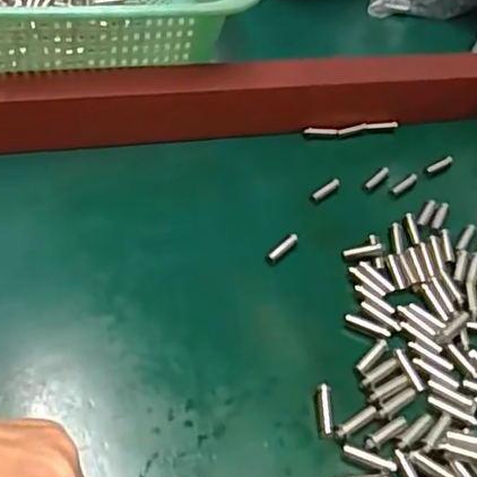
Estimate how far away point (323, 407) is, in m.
0.268
